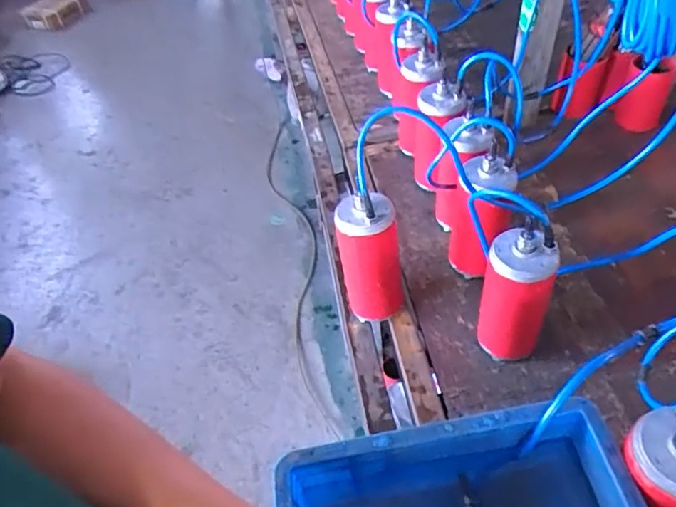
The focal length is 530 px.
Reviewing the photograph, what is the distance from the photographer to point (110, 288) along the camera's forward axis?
6.142ft

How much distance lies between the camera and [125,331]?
1.804 meters

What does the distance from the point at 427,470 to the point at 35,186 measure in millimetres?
2282

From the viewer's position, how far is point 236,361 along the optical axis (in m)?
1.625

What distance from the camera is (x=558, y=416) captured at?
47.7 cm

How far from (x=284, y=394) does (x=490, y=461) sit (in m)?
1.118

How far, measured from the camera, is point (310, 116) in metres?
1.078

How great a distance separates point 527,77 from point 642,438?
64.9 cm

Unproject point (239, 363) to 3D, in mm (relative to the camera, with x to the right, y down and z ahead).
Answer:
(-292, 330, 1616)

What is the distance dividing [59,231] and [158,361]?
0.756 meters

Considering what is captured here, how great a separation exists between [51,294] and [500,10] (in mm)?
1701

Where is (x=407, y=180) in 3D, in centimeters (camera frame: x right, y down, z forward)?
(12.4, -12.9, 93.7)

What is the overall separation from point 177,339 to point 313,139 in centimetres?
97.7

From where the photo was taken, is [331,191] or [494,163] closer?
[494,163]

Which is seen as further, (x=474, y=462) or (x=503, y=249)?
(x=503, y=249)

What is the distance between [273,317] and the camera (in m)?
1.696

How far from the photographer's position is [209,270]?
1869 millimetres

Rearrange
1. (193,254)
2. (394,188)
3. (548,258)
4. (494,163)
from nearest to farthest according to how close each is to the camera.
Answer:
(548,258) → (494,163) → (394,188) → (193,254)

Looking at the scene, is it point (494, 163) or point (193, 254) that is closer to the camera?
point (494, 163)

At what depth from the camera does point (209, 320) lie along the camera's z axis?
5.723 ft

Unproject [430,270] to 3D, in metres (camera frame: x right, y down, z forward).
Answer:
(0.141, 0.027, 0.800)

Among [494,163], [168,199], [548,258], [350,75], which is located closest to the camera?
[548,258]

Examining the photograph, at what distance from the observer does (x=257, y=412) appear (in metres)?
1.547
